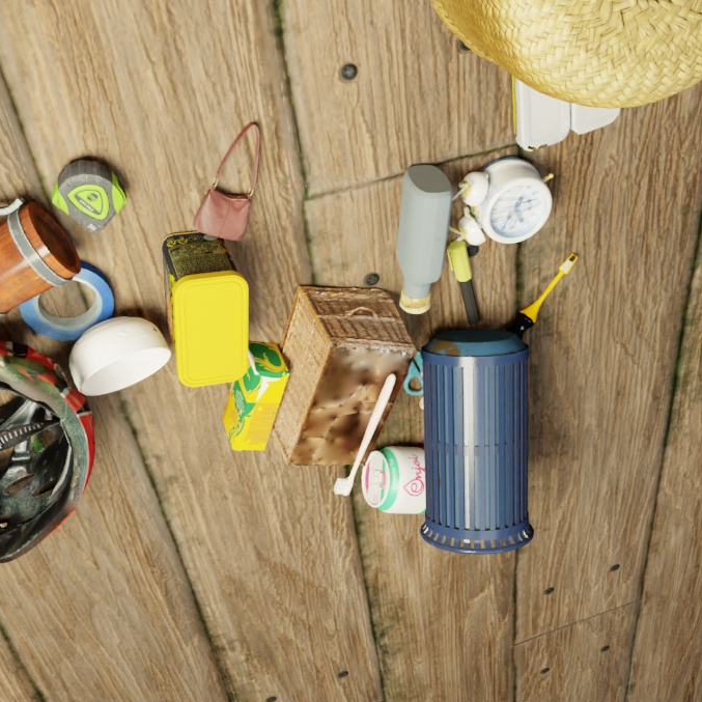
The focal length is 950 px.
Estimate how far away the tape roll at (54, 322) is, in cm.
98.0
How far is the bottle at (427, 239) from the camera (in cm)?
104.3
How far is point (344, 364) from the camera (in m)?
1.04
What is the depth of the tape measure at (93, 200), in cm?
90.8
